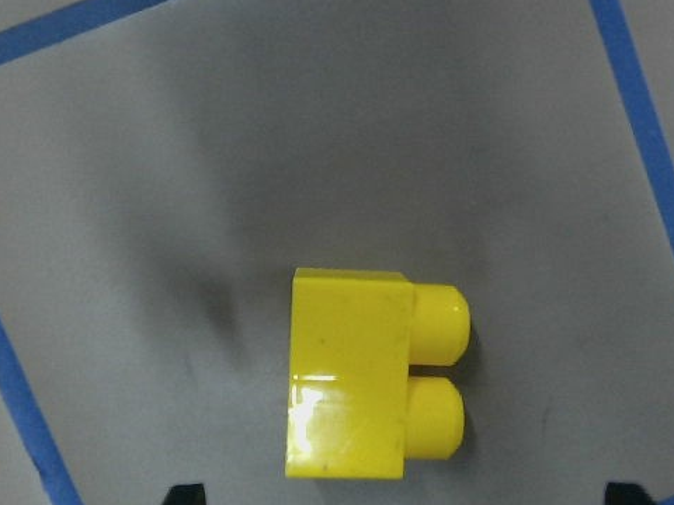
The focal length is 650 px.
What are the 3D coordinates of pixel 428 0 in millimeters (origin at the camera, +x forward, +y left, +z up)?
(215, -30, 83)

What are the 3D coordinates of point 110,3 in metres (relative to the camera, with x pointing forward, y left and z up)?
(0.211, 0.072, 0.080)

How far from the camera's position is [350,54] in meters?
0.215

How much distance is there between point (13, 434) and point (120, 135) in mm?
107

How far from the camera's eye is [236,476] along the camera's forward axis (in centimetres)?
22.7

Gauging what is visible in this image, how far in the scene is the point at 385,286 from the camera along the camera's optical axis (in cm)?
19.2

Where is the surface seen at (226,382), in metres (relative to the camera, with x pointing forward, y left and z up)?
(0.224, 0.038, -0.044)

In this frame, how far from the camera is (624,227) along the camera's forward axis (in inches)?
8.76

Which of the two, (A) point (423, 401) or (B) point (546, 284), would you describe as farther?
(B) point (546, 284)

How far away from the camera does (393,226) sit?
220 millimetres

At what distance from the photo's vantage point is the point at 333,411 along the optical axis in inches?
7.60

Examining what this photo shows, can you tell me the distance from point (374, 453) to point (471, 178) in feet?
0.313

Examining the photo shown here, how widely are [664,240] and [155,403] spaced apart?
0.185 metres

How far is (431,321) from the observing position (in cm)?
19.9

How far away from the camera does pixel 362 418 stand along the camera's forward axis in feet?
0.636

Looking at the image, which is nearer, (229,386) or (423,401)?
(423,401)

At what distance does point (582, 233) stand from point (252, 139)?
11.7 cm

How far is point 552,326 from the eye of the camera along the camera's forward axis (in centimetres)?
22.5

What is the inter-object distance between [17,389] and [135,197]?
0.076 metres

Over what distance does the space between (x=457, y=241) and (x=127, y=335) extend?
0.381ft
